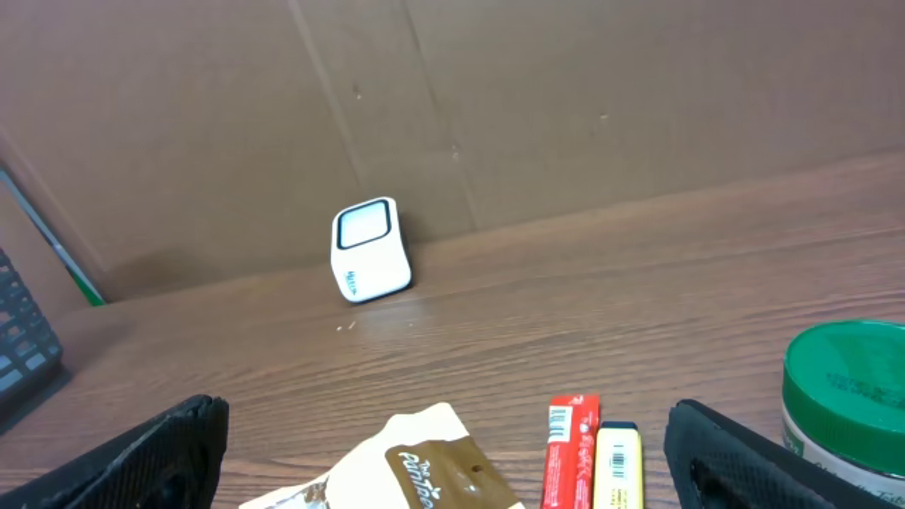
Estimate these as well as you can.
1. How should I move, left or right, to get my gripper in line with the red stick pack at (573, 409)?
right
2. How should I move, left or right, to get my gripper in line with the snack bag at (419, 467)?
left
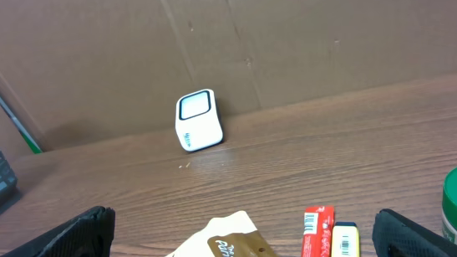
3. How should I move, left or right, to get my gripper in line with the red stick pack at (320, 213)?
right
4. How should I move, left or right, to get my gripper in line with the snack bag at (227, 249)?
left
